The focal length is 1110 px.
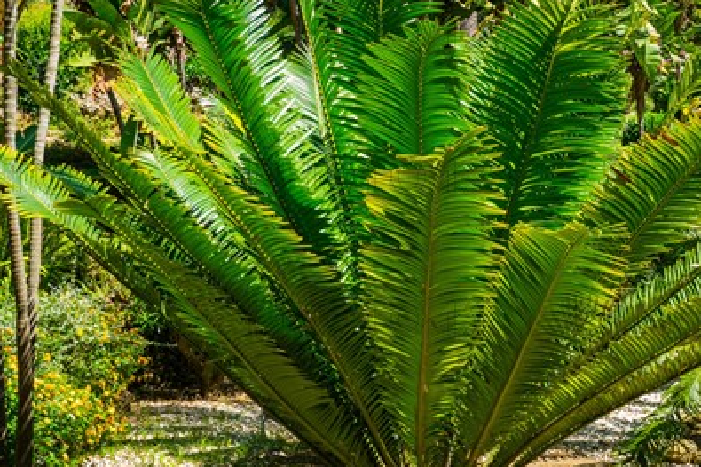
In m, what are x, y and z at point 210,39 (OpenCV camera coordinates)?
(-0.61, -0.85, 4.92)

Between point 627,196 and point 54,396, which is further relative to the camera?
point 54,396

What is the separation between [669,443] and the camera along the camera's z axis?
7.10 m

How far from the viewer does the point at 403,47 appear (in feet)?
14.4

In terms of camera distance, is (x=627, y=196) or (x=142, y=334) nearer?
(x=627, y=196)

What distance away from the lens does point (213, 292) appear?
4385 mm

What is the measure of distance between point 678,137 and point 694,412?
286 centimetres

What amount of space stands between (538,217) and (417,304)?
1157mm

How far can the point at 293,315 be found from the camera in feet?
16.0

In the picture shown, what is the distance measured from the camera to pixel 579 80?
187 inches

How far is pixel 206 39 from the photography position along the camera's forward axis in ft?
16.2

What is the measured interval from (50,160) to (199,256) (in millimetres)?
17514

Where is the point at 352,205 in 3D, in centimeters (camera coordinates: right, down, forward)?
(1, -13, 513)

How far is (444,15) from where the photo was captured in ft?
31.1

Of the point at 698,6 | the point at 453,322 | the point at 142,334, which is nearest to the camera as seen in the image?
the point at 453,322

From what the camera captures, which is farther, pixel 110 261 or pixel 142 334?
pixel 142 334

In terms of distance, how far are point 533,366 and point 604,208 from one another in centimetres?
84

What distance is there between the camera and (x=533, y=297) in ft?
13.6

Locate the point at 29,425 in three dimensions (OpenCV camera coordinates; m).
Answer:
(-1.60, 0.96, 5.66)

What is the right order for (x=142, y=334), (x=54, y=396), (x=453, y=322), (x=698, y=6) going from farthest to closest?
(x=698, y=6)
(x=142, y=334)
(x=54, y=396)
(x=453, y=322)

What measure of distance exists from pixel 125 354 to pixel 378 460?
3.82 meters

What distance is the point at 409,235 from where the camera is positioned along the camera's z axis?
3989 millimetres

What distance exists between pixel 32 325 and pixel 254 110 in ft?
5.80
